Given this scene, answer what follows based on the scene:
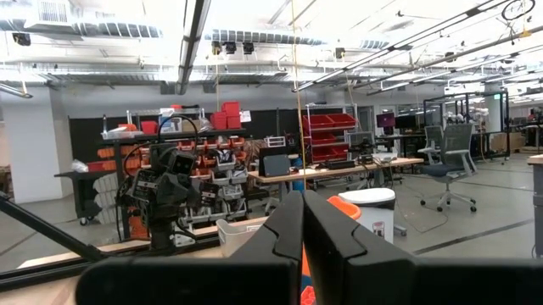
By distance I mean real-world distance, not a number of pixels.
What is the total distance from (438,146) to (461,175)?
1.633 feet

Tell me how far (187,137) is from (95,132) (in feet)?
7.817

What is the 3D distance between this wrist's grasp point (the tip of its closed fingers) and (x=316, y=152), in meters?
5.137

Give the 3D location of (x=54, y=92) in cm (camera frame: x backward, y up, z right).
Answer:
(-469.2, 106.8, -376.8)

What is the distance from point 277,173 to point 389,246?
243.1 cm

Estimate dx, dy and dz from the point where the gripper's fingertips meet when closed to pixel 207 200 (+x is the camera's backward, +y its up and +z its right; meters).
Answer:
(-0.522, -0.087, -0.160)

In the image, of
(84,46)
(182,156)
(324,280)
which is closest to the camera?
(324,280)

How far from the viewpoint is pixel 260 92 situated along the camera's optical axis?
17.673 feet

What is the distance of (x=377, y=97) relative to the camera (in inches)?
218.06

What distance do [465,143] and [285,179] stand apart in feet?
8.488

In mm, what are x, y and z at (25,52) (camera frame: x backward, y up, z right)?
(-3854, 1453, -3499)

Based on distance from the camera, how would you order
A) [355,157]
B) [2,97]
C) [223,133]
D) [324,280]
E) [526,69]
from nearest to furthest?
[324,280] → [223,133] → [355,157] → [2,97] → [526,69]

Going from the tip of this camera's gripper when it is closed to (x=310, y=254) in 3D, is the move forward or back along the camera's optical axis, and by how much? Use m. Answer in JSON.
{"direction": "back", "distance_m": 0.022}

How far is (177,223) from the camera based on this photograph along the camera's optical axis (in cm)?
73.5

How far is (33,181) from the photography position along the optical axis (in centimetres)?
454.8

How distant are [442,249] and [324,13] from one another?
3.200m

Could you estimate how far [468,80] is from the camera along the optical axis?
5436mm

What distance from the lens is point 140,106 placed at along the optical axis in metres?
5.008

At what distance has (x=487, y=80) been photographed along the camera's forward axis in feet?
17.751

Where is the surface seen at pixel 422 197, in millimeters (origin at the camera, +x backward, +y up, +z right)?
(-4017, -641, 2216)

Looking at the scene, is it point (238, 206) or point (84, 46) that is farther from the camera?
point (84, 46)

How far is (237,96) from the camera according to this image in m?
5.297

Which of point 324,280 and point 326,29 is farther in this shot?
point 326,29

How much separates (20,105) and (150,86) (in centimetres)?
206.1

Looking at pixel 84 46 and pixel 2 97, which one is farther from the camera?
pixel 2 97

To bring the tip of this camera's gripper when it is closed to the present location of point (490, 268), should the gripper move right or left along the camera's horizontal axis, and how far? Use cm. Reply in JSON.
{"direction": "right", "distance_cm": 1.6}

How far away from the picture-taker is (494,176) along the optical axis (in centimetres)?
485.6
